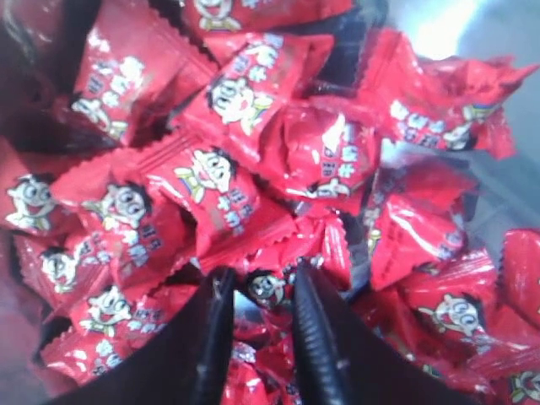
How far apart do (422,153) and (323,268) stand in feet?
0.138

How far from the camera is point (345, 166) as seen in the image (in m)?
0.104

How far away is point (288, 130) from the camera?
0.334 ft

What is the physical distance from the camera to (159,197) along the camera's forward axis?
0.111m

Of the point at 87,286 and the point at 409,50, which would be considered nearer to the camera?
the point at 409,50

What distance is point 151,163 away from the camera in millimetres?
110

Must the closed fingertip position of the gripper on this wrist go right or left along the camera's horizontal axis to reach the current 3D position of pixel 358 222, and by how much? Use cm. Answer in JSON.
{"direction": "right", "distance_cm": 2.7}

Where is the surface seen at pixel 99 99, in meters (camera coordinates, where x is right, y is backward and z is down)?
(-0.042, -0.103, -0.021)

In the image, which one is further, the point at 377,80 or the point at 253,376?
the point at 253,376

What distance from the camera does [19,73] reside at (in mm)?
100

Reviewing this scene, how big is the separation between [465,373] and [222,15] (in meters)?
0.116

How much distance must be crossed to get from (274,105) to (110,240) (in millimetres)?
55

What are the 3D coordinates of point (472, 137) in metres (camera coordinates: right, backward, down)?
(0.049, -0.102, -0.012)

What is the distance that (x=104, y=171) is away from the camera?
0.107 metres

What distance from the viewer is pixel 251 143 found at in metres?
0.101

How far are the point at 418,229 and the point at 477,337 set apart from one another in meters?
0.038

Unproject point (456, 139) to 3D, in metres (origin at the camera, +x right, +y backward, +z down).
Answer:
(0.045, -0.100, -0.011)

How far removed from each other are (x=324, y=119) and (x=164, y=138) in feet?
0.139

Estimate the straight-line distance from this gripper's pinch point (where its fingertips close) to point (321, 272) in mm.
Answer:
19

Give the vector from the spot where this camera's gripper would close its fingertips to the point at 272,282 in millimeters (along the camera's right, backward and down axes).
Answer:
(1, 6, -5)

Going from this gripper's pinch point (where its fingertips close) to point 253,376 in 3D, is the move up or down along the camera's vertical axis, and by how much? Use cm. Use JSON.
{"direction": "down", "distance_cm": 2.8}

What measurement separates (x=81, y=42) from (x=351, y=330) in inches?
3.65

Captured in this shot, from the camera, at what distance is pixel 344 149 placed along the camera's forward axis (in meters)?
0.103

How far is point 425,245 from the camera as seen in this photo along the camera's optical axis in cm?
10.4
